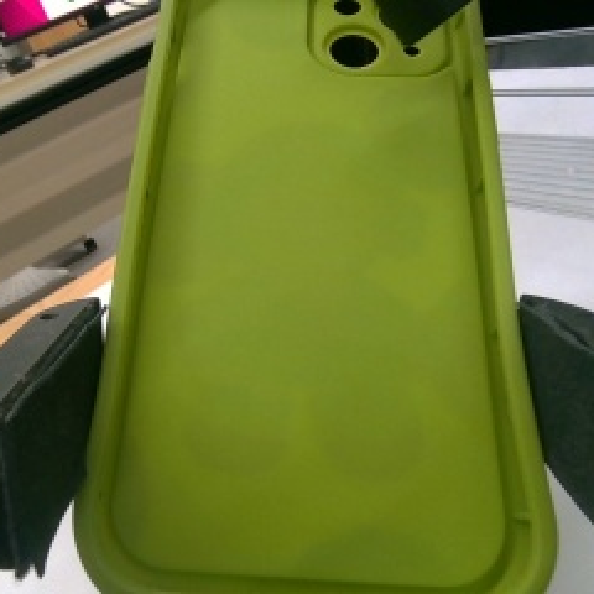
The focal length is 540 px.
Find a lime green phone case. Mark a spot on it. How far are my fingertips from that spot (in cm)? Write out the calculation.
Where the fingertips would meet: pixel (296, 332), depth ≈ 11.4 cm
Lime green phone case: pixel (318, 451), depth ≈ 8.9 cm
Ahead = object depth - fingertip depth = 8.9 - 11.4 = -2.5 cm
Right of the fingertips ≈ 0.2 cm
Down from the fingertips ≈ 1.8 cm
Straight-line distance = √(ahead² + right² + down²) = √((-2.5)² + 0.2² + 1.8²) = 3.1 cm
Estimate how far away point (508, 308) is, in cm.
9.0
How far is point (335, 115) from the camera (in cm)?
11.3
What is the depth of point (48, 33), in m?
1.651
